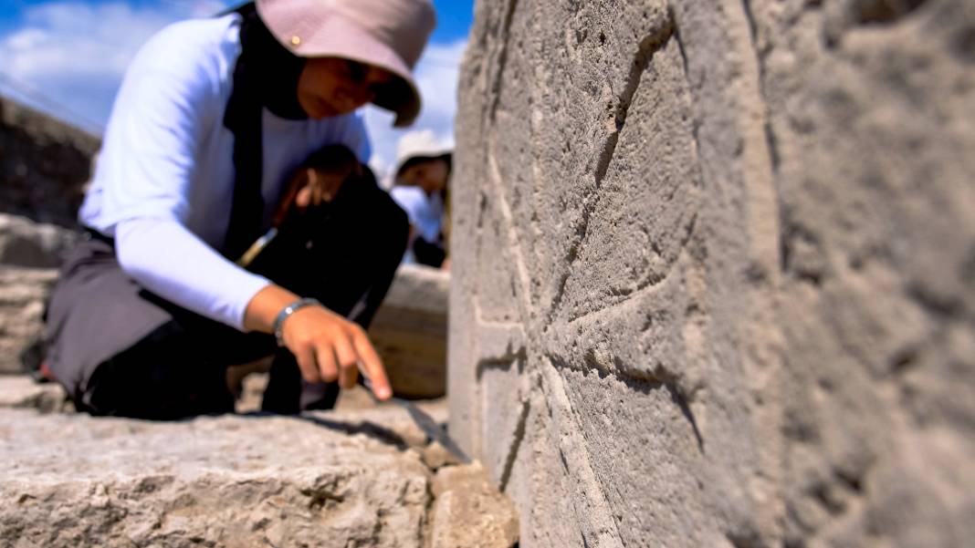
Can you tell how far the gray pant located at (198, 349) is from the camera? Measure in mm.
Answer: Somewhere near 1960 millimetres.
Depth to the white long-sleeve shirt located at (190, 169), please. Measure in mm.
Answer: 1849 millimetres from the camera.
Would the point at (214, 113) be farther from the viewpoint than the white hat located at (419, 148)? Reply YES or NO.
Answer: NO
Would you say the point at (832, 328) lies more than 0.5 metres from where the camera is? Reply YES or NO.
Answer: YES
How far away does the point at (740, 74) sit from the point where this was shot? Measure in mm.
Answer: Close to 892 millimetres.
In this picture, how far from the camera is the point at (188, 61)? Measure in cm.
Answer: Roughly 186.9 centimetres.
